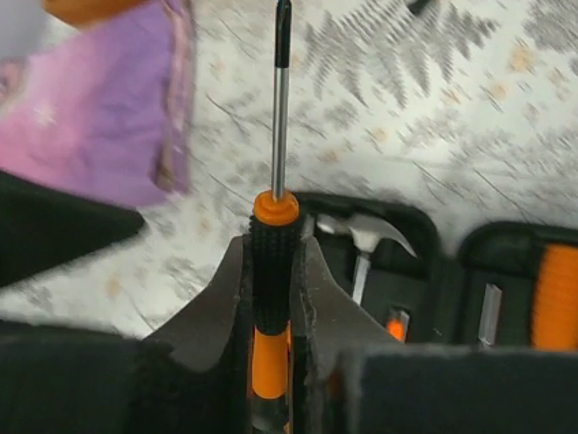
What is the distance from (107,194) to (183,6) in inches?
7.71

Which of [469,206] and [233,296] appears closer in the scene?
[233,296]

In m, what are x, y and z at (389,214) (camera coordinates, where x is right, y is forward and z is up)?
(0.066, 0.357, 0.002)

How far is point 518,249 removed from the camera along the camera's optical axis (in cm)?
33.6

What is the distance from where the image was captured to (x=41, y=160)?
1.829 ft

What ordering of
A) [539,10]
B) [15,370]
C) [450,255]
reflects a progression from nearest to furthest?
1. [15,370]
2. [450,255]
3. [539,10]

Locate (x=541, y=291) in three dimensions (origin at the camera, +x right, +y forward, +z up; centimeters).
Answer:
(14.5, 31.0, -4.2)

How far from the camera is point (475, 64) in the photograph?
37.6 cm

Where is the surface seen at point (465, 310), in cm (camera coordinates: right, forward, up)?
(10.7, 33.1, -5.7)

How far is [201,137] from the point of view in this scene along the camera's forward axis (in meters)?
0.485

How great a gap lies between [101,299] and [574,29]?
1.477 ft

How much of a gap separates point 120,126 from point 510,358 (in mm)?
507

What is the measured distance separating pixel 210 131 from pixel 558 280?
30.6 centimetres

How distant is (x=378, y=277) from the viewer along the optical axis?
0.357 m

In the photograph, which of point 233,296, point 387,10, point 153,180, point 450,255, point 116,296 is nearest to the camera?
point 233,296

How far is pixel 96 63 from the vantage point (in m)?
0.548

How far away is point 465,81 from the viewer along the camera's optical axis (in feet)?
1.239

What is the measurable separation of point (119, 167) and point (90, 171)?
0.047 m

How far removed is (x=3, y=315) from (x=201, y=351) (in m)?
0.590

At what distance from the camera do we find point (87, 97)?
542 mm

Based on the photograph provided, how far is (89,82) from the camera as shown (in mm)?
547

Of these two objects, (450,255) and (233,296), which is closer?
(233,296)

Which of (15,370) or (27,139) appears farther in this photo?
(27,139)
